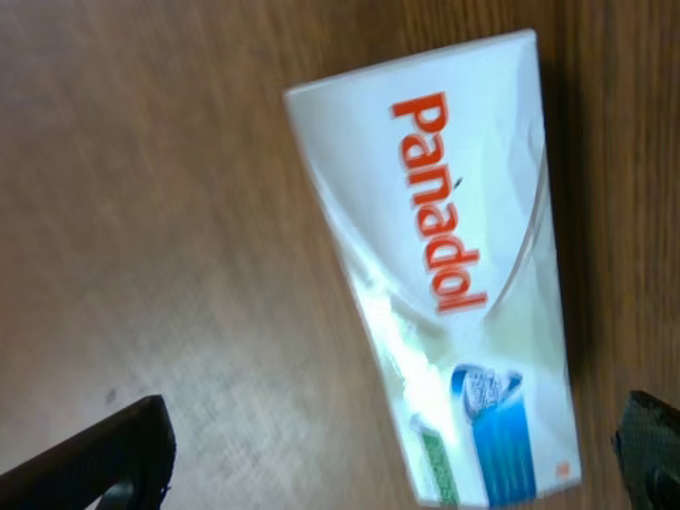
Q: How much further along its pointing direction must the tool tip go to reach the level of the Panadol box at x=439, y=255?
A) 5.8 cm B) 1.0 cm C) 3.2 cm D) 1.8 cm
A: C)
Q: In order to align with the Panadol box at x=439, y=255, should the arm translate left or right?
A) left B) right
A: B)
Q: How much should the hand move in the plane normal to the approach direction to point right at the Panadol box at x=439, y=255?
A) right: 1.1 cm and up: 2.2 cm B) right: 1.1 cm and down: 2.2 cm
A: A)
